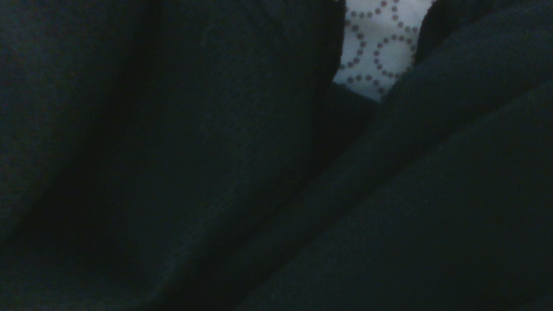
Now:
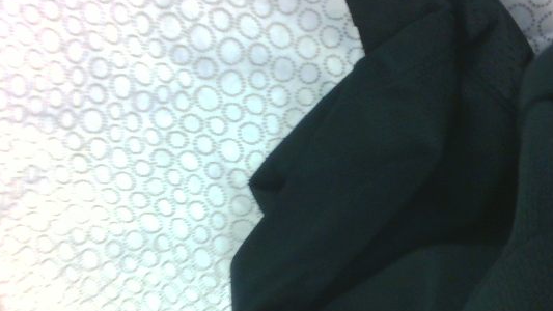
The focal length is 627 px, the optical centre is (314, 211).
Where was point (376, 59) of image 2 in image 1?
out of view
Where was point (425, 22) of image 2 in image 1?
out of view
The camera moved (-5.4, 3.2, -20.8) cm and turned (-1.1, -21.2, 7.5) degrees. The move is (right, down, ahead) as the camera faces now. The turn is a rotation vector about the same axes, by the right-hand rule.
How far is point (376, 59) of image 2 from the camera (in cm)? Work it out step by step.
Same point in image 1: out of view, so can't triangulate
Depth by eye ≈ 32.3 cm
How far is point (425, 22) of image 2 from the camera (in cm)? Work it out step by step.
Same point in image 1: out of view, so can't triangulate
Depth by eye ≈ 31.1 cm
